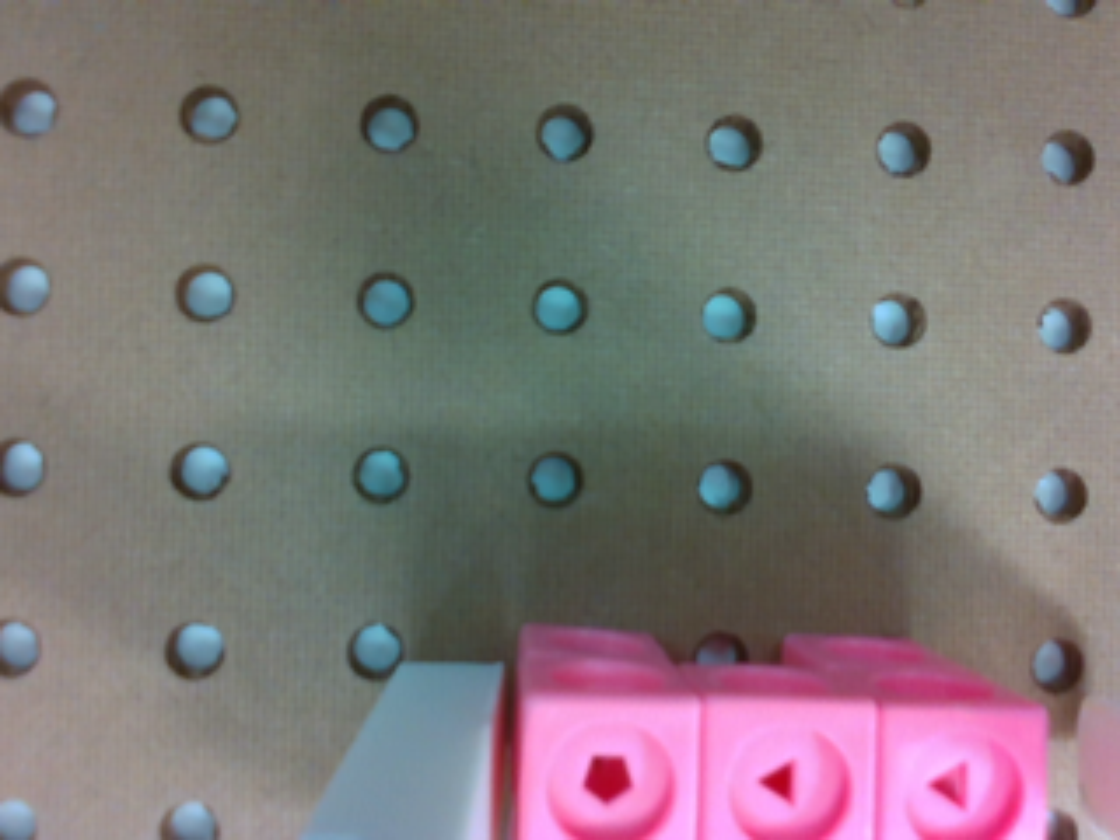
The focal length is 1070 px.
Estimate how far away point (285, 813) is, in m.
0.154
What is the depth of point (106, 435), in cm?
15.3
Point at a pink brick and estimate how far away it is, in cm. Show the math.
Pixel: (789, 747)
Edge pixels: (701, 752), (873, 752)
Apparent size = 873 - 701 = 172 px
Real size: about 1.9 cm
Distance = focal length * real size / apparent size = 1070 * 1.9 / 172 = 11.8 cm
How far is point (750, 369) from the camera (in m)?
0.160
